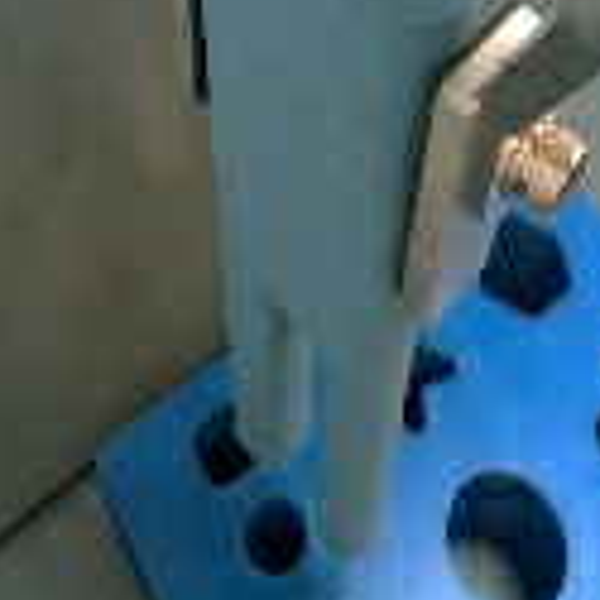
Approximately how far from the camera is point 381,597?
0.849 ft

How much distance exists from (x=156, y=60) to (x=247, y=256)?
0.544ft

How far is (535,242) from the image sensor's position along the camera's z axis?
0.34m

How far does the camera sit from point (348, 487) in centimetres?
19.6

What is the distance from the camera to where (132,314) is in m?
0.33

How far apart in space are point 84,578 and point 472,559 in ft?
0.53

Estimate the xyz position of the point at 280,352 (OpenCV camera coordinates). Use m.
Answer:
(-0.005, 0.011, 0.201)

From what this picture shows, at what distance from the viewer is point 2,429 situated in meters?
0.30

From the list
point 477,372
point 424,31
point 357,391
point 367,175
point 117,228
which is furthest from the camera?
point 117,228

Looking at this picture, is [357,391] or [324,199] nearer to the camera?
[324,199]

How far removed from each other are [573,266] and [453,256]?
0.715 ft

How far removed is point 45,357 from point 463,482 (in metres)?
0.17

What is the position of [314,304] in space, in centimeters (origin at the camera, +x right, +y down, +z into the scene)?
(0.3, 0.1, 17.3)

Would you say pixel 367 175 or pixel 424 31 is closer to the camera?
pixel 424 31

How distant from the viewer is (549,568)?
0.936ft

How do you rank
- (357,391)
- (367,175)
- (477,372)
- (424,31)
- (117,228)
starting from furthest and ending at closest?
(117,228) → (477,372) → (357,391) → (367,175) → (424,31)

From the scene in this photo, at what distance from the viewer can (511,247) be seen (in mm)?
348

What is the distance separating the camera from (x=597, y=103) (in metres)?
0.45

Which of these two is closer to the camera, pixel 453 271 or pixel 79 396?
pixel 453 271

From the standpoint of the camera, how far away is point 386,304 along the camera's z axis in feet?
0.51

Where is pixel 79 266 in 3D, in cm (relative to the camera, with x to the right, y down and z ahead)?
(-9.3, -1.1, 31.4)

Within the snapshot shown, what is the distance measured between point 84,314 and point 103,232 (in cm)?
2.7
